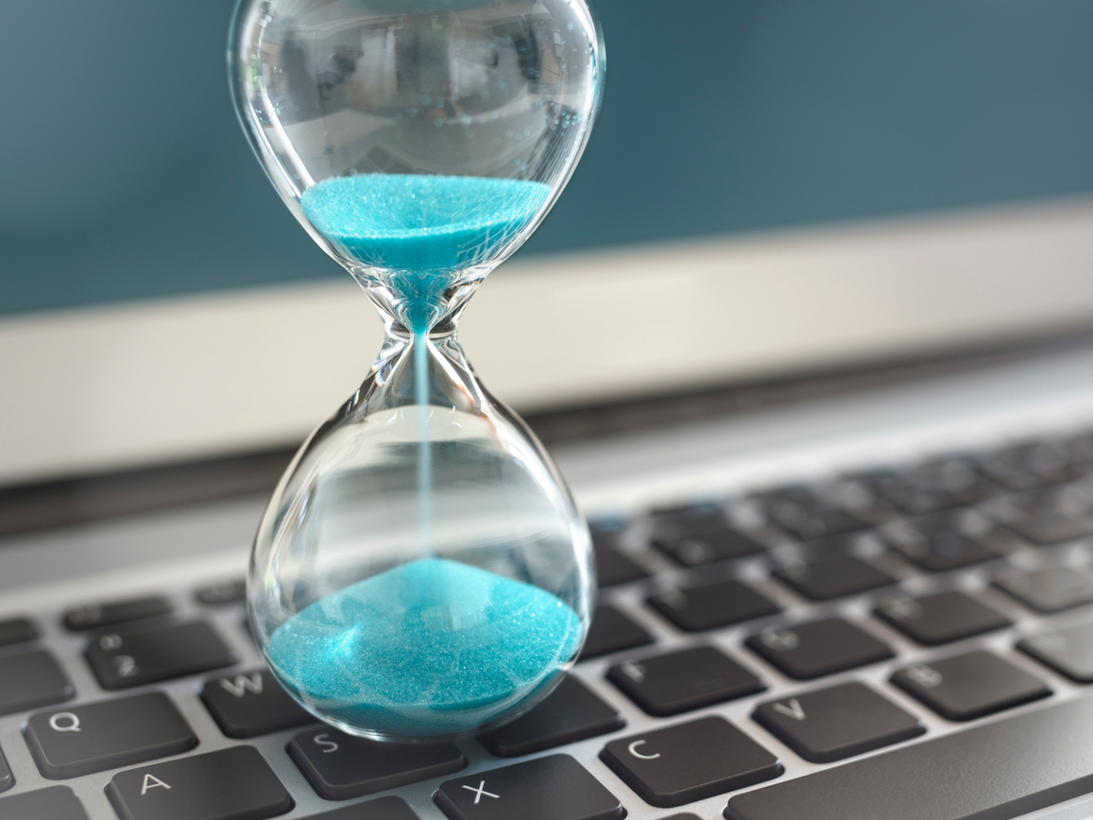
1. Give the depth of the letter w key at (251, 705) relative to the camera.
18.5 centimeters
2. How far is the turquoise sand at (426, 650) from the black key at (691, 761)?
2.7 centimeters
